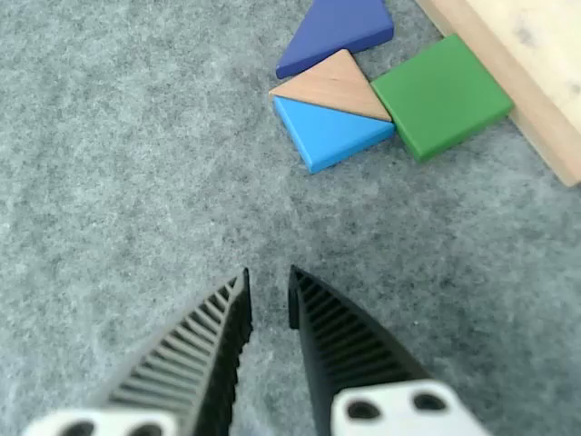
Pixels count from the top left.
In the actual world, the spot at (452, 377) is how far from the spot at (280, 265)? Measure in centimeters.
6.6 cm
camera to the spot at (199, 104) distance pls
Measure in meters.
0.170 m
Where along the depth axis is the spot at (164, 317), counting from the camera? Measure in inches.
5.9 in
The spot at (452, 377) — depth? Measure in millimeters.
132 mm
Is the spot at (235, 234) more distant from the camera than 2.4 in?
Yes
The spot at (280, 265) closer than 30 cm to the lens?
Yes
